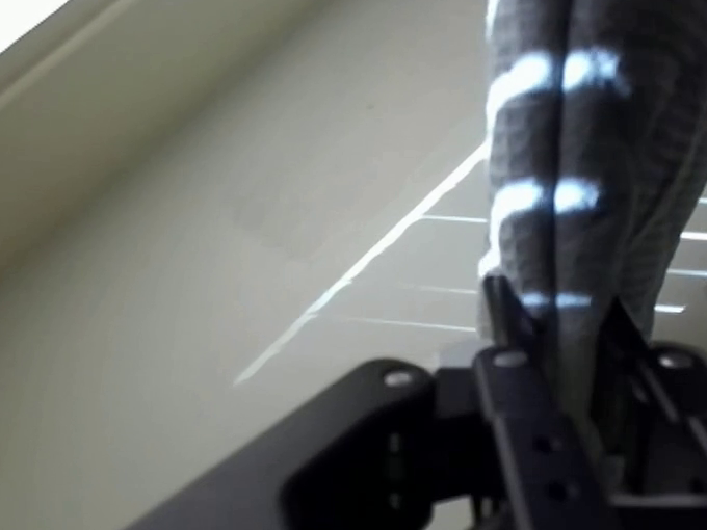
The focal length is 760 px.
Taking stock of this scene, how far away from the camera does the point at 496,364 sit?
0.410ft

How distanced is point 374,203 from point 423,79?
0.219 ft

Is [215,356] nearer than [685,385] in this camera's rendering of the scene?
No

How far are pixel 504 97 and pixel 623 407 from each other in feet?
0.19

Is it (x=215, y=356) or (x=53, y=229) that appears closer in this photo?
(x=215, y=356)

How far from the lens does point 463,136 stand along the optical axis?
13.77 inches

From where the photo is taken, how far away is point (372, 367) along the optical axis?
0.408 feet

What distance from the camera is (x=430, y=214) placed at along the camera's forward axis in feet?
1.12

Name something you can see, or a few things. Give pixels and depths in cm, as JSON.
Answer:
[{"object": "grey cloth", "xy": [639, 67], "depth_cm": 12.5}]

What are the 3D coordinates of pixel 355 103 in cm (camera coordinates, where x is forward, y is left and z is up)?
(36.3, -0.1, 7.7)

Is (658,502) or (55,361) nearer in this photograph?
(658,502)

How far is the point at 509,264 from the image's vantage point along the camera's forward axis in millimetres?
149

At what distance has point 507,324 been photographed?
14.2 centimetres

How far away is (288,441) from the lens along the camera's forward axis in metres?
0.11

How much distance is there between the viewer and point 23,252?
0.36 metres

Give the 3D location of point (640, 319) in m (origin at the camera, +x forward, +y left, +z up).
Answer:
(0.161, -0.062, -0.012)

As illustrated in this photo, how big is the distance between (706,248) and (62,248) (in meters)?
0.29

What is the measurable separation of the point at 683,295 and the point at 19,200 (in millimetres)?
286
